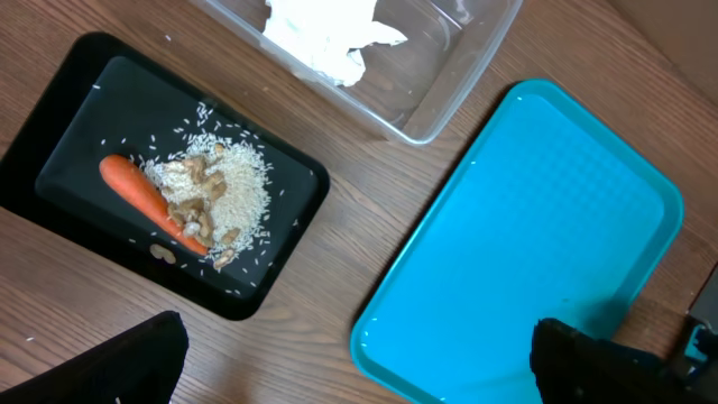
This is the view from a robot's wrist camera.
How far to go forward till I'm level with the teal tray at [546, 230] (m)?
Around 0.332 m to go.
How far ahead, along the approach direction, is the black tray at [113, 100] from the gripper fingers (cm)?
Approx. 30.7 cm.
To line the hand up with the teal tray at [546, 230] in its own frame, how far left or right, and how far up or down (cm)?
It's 23.8 cm right and 16.4 cm down in the gripper's frame.
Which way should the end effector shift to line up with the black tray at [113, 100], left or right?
Left!
